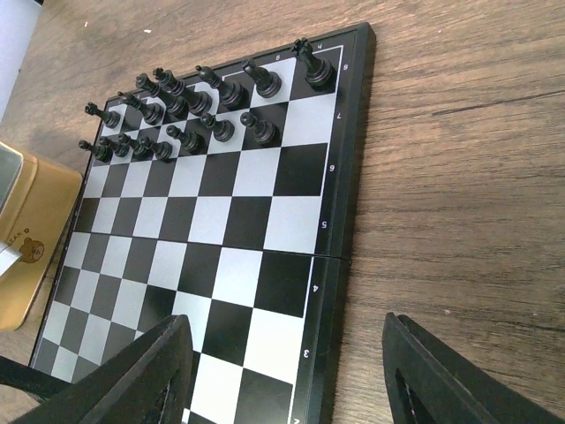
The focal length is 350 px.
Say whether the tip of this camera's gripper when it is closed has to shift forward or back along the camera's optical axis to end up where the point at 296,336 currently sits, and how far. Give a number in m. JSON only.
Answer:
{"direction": "forward", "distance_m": 0.078}

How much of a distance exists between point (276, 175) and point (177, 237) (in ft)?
0.281

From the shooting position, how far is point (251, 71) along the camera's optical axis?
0.208 m

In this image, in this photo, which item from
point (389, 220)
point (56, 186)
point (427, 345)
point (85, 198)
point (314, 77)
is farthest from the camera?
point (56, 186)

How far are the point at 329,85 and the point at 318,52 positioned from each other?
0.028m

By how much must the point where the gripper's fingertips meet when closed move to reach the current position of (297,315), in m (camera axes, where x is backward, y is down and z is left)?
(-0.081, 0.019, -0.007)

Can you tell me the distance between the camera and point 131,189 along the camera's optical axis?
28.5cm

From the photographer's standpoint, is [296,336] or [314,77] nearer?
[296,336]

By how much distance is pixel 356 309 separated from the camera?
0.177 metres

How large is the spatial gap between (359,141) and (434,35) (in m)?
0.075

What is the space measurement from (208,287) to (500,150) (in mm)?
174

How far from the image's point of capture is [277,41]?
0.264 m

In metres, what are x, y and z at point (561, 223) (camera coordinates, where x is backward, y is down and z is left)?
(-0.141, 0.005, -0.117)

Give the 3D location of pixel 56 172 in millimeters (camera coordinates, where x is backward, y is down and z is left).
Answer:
(-348, -40, 229)

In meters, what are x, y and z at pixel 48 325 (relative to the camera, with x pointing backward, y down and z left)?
(-0.300, 0.100, 0.205)

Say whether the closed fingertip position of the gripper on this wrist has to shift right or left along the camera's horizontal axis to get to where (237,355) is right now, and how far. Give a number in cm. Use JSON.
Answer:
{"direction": "left", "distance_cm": 2.6}

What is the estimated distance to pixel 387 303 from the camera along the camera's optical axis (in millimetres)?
170

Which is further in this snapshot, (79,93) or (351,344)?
(79,93)

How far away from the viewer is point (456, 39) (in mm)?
187

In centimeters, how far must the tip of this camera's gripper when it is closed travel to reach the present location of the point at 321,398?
8.6

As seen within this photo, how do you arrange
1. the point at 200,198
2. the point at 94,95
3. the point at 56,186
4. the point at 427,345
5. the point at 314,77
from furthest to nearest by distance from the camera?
1. the point at 94,95
2. the point at 56,186
3. the point at 200,198
4. the point at 314,77
5. the point at 427,345

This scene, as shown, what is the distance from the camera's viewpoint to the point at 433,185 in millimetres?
173

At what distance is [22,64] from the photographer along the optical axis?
1.987 feet

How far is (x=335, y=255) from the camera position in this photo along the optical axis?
17.5 centimetres

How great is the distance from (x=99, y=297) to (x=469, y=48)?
302 millimetres

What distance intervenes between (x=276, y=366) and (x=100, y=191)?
235 millimetres

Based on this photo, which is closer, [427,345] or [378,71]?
[427,345]
